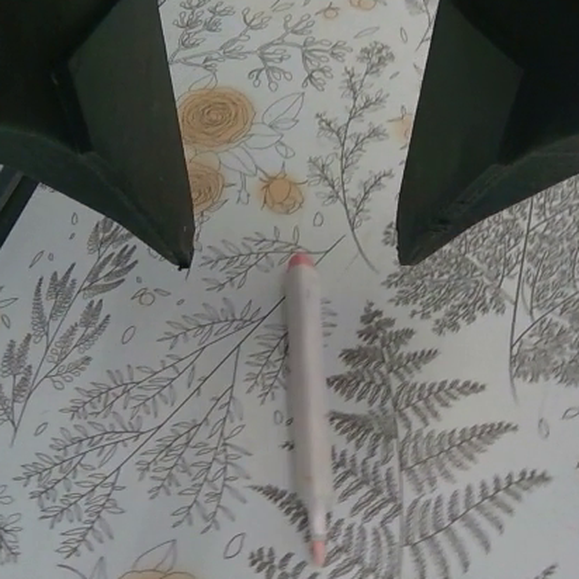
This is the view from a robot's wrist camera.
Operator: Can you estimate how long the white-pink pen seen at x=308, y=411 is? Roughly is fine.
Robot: Around 0.11 metres.
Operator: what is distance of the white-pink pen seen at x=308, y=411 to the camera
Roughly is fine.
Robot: Around 0.20 metres.
